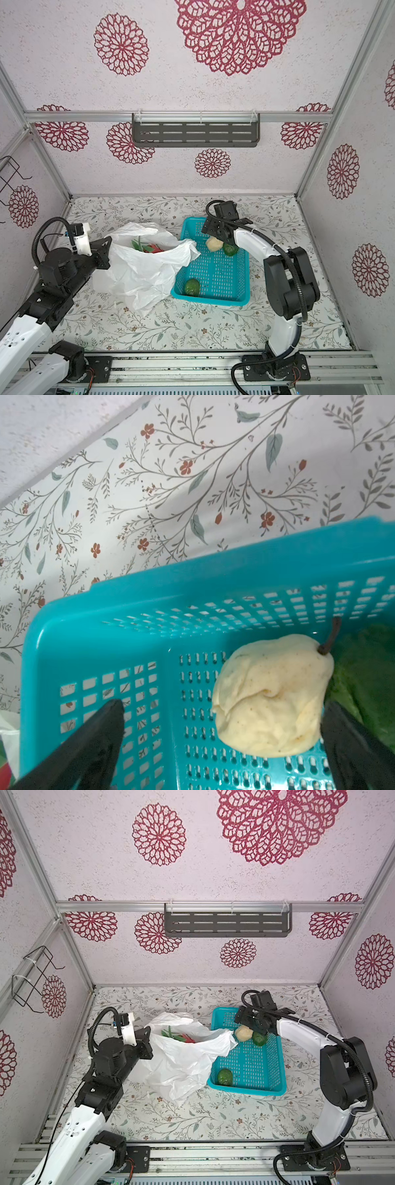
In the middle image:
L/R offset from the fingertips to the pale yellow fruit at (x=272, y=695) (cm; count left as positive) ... -2.7
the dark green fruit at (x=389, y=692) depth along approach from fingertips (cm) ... 1.1
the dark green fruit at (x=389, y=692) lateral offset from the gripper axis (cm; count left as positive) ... -8.0
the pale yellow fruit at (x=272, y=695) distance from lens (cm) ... 11.7
